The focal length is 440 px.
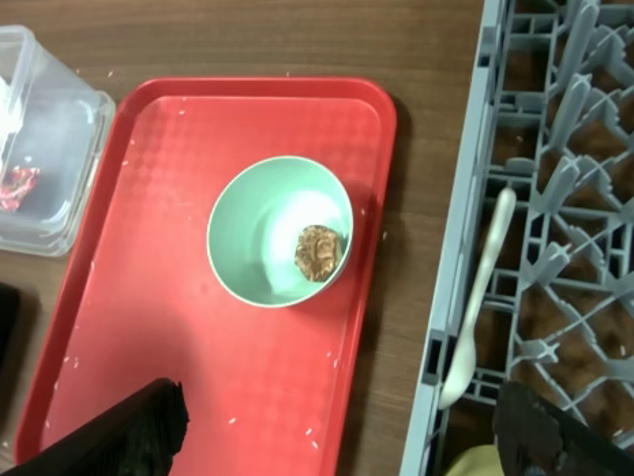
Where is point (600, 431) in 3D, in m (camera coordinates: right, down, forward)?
(0.185, 0.126, 0.277)

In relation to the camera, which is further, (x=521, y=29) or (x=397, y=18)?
(x=397, y=18)

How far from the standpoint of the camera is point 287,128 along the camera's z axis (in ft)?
1.366

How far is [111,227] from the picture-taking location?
0.455 m

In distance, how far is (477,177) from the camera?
0.272 m

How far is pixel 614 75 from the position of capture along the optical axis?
325mm

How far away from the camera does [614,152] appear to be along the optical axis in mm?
315

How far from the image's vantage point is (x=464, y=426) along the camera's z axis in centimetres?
30.6

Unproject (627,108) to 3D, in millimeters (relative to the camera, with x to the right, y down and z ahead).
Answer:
(232, -97, 317)

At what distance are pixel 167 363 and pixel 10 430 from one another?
0.602 ft

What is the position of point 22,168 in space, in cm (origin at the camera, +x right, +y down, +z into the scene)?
(-27.1, -6.4, 41.6)

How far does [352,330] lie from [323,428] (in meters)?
0.078

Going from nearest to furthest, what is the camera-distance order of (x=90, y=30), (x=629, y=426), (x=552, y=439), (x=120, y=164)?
(x=552, y=439) < (x=629, y=426) < (x=120, y=164) < (x=90, y=30)

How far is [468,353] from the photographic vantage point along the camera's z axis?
0.277 meters

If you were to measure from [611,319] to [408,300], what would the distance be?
139 millimetres

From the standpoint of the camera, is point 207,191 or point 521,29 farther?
point 207,191

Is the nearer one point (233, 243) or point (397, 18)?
point (233, 243)

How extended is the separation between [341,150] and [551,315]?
0.701 ft

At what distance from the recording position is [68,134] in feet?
1.524

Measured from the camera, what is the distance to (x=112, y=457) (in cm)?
6.9

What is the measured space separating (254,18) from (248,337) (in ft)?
1.080

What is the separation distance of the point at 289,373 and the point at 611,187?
27.2cm

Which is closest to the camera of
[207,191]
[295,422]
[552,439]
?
[552,439]
